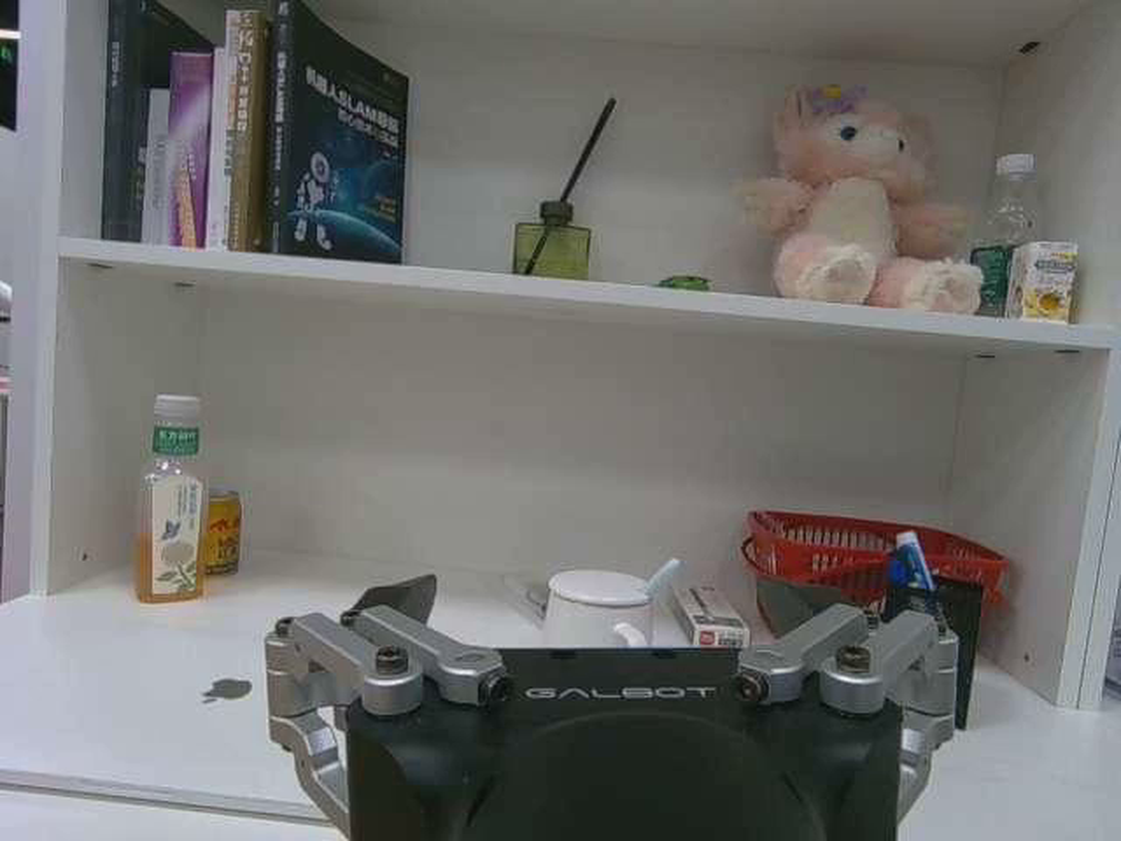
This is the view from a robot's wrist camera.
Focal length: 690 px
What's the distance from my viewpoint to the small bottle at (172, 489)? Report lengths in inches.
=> 26 inches
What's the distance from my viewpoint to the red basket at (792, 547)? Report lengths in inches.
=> 27 inches
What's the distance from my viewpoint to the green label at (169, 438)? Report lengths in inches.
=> 26 inches
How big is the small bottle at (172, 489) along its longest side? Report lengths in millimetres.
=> 198 millimetres
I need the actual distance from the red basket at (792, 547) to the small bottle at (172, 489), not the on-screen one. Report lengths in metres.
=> 0.60 metres
